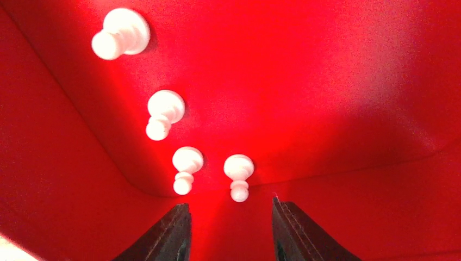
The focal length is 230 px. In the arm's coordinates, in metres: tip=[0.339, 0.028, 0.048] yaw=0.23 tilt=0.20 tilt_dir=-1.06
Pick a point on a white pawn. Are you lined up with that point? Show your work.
White pawn: pixel (239, 167)
Going straight down, the gripper lands at: (233, 164)
Error right in the image ~ 0.003 m
Error up in the image ~ -0.003 m
Image right, in the arm's axes = (cos(yaw), sin(yaw)) = (cos(0.23), sin(0.23)) = (0.974, 0.228)
Image up, in the arm's axes = (-sin(yaw), cos(yaw)) = (-0.228, 0.974)
Move = error right * image right + error up * image up = 0.003 * (0.974, 0.228) + (-0.003) * (-0.228, 0.974) = (0.004, -0.002) m
Goal = tip + move = (0.339, 0.028) + (0.004, -0.002) = (0.343, 0.026) m
Length of the move = sqrt(0.004**2 + (-0.002)**2) = 0.004 m
Lined up (within 0.02 m)? 0.004 < 0.02, so yes
